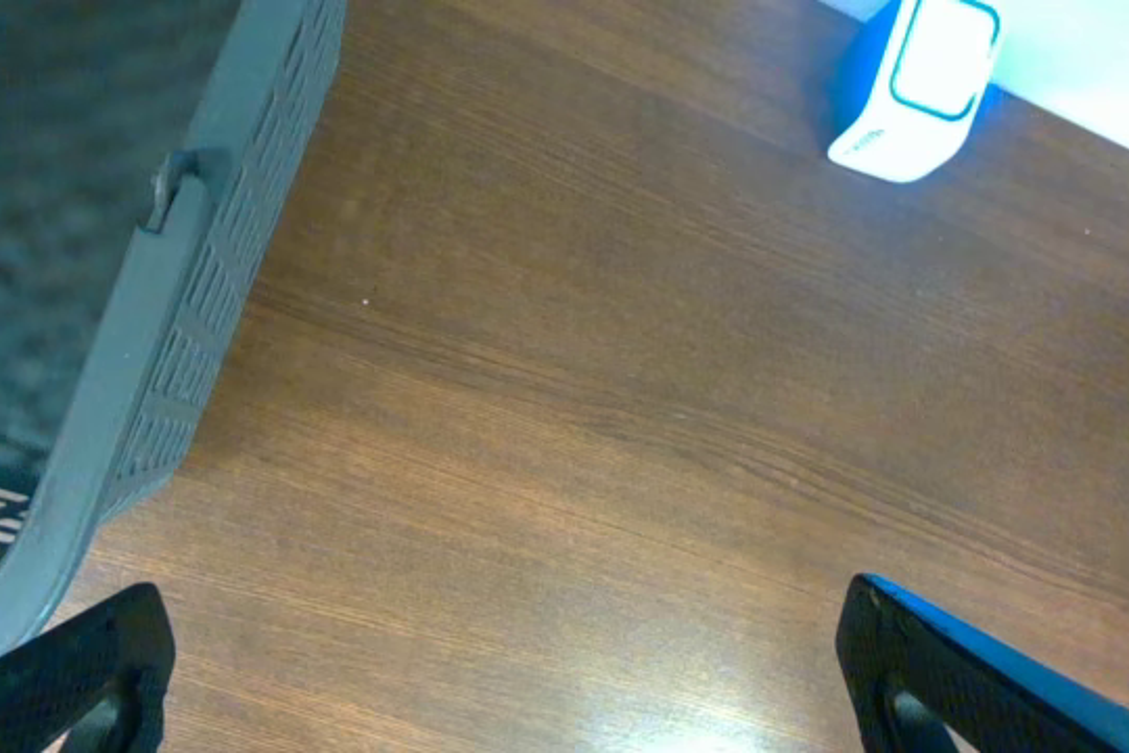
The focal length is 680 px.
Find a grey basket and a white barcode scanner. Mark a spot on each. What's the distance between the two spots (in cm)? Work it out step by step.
Grey basket: at (40, 321), depth ≈ 42.7 cm
White barcode scanner: at (914, 74), depth ≈ 51.3 cm
Offset across the image ≈ 63.8 cm
Depth offset = 51.3 - 42.7 = 8.6 cm
Total distance = √(offset across the image² + depth offset²) = √(63.8² + 8.6²) = 64.4 cm
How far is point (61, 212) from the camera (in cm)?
43.8
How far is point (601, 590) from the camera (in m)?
0.486
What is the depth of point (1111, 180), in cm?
63.6
